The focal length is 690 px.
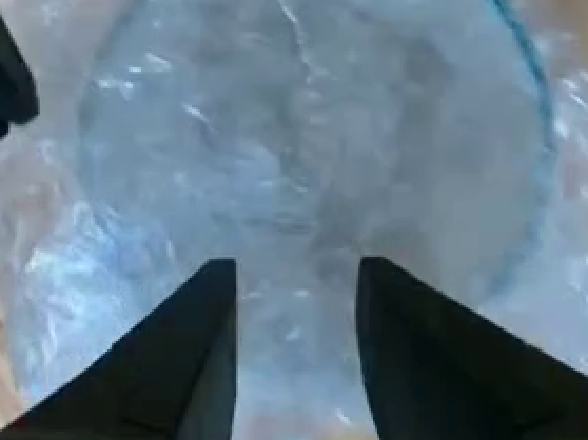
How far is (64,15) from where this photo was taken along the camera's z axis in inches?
8.43

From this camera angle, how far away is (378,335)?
9.5cm

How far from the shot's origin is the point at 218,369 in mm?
77

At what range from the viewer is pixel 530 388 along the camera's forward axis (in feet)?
0.225

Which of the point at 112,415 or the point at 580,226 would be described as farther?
the point at 580,226

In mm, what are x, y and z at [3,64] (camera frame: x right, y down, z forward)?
(-42, -22, 95)

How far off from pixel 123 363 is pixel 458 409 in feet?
0.112

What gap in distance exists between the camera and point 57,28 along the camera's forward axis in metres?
0.215

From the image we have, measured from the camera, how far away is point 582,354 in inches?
9.33

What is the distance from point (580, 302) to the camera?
23.4 cm

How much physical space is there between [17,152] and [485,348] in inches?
7.45

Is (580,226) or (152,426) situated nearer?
(152,426)

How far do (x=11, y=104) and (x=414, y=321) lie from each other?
2.62 inches

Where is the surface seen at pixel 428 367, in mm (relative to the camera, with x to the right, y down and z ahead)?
(15, 16, 79)

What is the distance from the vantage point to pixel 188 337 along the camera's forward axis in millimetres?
75
